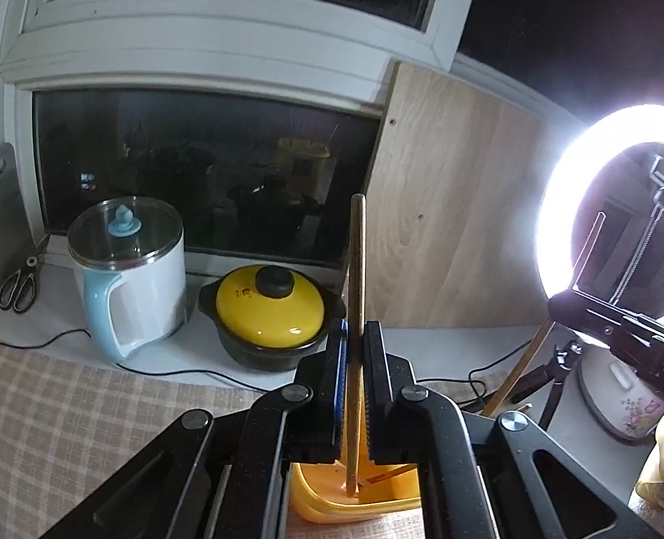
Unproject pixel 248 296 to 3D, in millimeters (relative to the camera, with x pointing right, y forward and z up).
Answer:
(-103, 391, -35)

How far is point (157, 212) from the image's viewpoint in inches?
15.73

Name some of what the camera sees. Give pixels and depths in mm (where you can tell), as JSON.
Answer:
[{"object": "wooden chopstick", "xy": [357, 273]}, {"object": "bright ring light", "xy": [639, 210]}, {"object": "yellow bin", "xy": [351, 506], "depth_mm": 178}, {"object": "yellow lidded pot", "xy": [269, 315], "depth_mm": 381}]

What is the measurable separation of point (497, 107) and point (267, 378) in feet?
1.64

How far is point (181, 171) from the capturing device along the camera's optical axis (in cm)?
46.3

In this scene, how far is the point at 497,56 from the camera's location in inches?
15.60

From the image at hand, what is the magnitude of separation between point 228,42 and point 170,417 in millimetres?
458

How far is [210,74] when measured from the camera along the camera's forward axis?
1.084 feet

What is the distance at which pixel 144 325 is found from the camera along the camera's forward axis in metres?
0.36

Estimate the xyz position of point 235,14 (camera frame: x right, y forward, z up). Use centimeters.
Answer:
(-12.5, 29.1, 30.8)

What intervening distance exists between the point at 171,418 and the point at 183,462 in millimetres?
341

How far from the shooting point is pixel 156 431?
301 mm

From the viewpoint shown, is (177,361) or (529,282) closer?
(177,361)

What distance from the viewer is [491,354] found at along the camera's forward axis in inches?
21.40

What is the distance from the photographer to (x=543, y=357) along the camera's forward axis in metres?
0.56

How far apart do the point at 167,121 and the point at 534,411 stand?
75.4 cm

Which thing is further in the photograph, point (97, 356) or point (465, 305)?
point (465, 305)

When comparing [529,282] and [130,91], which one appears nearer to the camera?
[130,91]
